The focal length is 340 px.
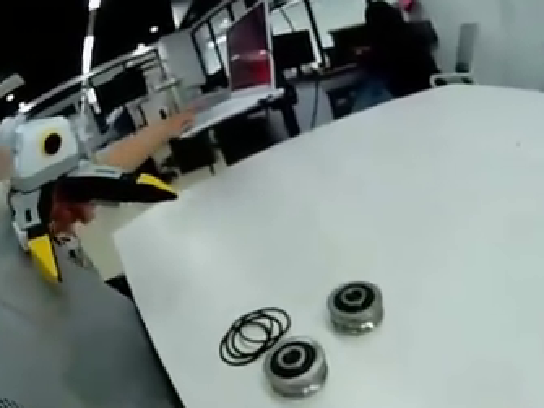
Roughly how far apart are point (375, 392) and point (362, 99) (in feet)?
7.595

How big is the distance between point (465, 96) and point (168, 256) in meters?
0.900

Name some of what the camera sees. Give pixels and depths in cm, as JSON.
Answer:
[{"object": "wheels", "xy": [296, 364], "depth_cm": 19.9}]

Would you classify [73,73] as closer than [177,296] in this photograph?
No

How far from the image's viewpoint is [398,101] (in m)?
0.939

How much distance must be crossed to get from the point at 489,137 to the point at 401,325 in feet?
1.530

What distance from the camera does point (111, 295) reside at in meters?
0.359

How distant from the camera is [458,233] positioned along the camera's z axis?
302 millimetres

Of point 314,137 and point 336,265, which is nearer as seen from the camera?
point 336,265

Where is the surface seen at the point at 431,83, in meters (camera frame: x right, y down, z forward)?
(0.976, -0.806, 1.932)

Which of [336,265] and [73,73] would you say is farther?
[73,73]

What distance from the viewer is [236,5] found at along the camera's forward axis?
4.761m

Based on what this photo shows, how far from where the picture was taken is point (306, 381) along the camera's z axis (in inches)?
7.48

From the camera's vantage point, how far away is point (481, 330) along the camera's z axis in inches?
7.66

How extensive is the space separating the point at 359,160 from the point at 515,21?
2.249 m

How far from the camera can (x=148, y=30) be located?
4.985 meters

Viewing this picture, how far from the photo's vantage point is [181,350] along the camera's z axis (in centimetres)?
27.0

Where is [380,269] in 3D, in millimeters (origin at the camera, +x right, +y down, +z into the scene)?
(97, 56, 290)
